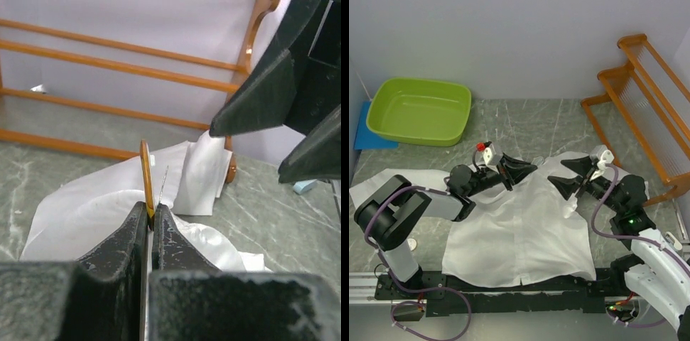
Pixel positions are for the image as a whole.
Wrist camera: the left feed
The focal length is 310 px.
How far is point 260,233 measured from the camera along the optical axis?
1.501 ft

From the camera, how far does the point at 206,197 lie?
1.555ft

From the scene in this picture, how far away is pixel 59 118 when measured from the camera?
61.6 centimetres

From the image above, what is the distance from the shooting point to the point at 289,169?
0.490 ft

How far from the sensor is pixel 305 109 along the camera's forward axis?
215mm

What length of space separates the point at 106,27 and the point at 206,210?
0.42m

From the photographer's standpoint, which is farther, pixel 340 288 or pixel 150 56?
pixel 150 56

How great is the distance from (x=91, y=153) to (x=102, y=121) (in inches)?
5.59

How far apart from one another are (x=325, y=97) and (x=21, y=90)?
625 mm

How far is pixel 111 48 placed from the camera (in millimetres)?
581

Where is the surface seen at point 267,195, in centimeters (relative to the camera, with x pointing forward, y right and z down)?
(54.0, 17.0, 4.4)

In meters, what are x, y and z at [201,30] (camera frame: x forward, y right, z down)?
(0.581, 0.060, -0.264)

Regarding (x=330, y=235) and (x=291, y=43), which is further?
(x=330, y=235)

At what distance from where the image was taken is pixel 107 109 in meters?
0.66

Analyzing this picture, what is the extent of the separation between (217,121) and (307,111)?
0.08 meters

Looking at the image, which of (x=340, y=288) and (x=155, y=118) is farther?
(x=155, y=118)

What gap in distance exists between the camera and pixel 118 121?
2.144ft
